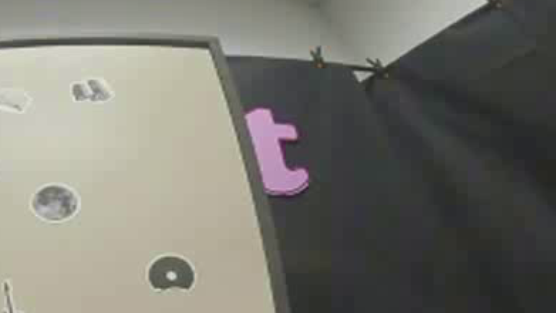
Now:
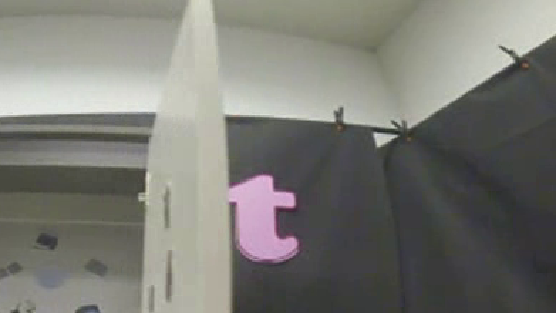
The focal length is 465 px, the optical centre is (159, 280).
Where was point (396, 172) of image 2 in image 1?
[382, 105]
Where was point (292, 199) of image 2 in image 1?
[293, 131]
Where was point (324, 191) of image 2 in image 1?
[318, 124]
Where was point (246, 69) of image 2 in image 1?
[201, 21]
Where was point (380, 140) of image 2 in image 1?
[359, 76]
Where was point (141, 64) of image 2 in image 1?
[97, 21]
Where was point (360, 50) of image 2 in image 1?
[305, 5]
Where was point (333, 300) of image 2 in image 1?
[353, 231]
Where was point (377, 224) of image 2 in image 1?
[377, 153]
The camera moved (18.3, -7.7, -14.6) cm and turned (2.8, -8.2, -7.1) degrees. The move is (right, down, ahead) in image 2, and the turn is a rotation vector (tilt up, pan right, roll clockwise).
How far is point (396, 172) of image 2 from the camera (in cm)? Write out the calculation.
Same point in image 1: (382, 105)
Lens distortion: too large to triangulate
Depth by eye ≈ 124.2 cm
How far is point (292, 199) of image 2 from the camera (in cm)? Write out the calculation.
Same point in image 1: (293, 131)
Lens distortion: too large to triangulate
Depth by eye ≈ 119.2 cm
